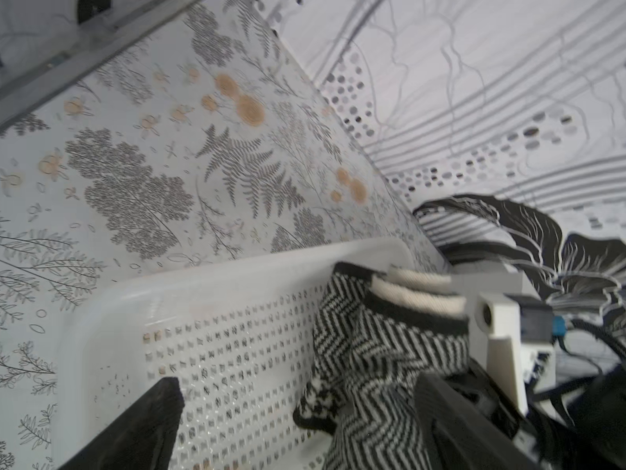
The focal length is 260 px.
Between point column 452, row 68 and point column 176, row 373, the object deeper in the scene is point column 452, row 68.
A straight line from point column 452, row 68 to point column 524, row 111 would be 11 centimetres long.
The vector from point column 164, row 84 to point column 72, row 308 has a length of 24 centimetres.
